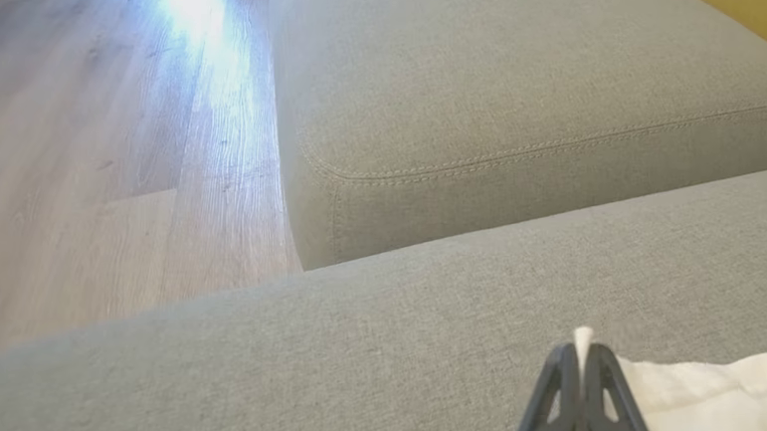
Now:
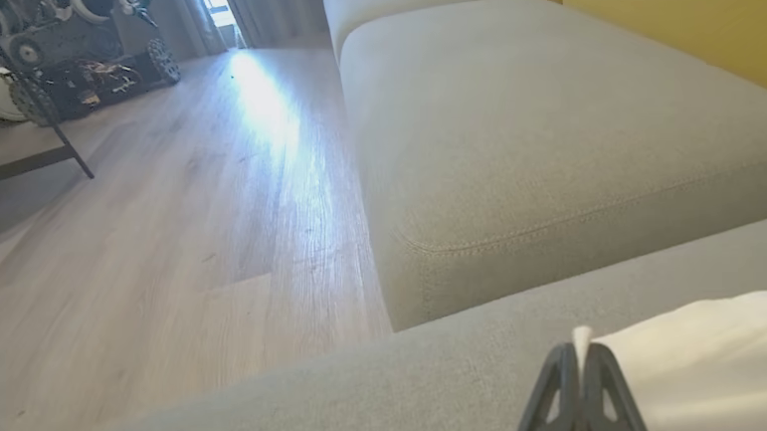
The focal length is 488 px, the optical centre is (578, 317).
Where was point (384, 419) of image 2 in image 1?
[246, 394]
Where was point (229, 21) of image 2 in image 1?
out of view
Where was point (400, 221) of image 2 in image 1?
[310, 138]
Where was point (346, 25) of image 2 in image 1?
out of view
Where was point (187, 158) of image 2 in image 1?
[86, 46]
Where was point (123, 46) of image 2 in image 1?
out of view
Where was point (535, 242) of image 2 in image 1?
[473, 178]
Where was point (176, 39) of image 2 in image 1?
out of view
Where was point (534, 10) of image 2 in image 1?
out of view
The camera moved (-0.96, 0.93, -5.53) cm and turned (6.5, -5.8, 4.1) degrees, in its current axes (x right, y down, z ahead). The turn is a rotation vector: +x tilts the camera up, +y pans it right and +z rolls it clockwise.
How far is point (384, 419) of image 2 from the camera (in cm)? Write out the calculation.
Match in image 1: (246, 394)
Lens distortion: small
Corrected for the turn = (246, 394) rotated by (-6.5, 5.8, -4.1) degrees = (314, 467)
Disparity in x = 314 - 384 = -70 px
Pixels from centre = 314 - 578 = -264 px
Depth = (focal length * move right - pixels from centre * move ahead) / disparity = (488 * (-0.96) - (-264) * (-5.53)) / (-70) = (-468.48 - 1459.92) / (-70) = -1928.4 / (-70) = 27.5 cm
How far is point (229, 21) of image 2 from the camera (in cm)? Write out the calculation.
Match in image 1: out of view, so can't triangulate
Depth ≈ 266.3 cm
